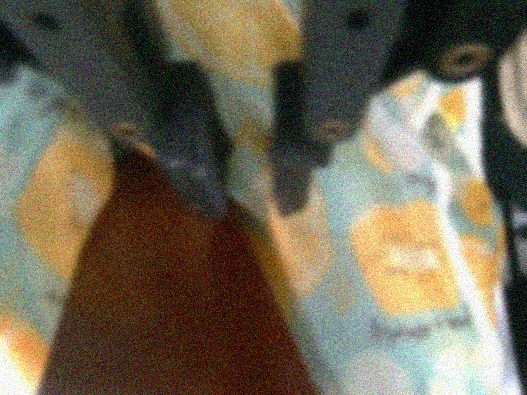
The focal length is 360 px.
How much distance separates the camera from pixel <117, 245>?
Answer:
13 centimetres
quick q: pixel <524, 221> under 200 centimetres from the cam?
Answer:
Yes
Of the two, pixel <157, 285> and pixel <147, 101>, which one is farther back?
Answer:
Pixel <157, 285>
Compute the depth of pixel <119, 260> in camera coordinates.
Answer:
12 centimetres
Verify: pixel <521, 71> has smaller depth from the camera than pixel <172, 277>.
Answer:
No
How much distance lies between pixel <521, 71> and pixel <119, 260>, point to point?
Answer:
27 centimetres
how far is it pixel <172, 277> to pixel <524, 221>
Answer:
152 centimetres
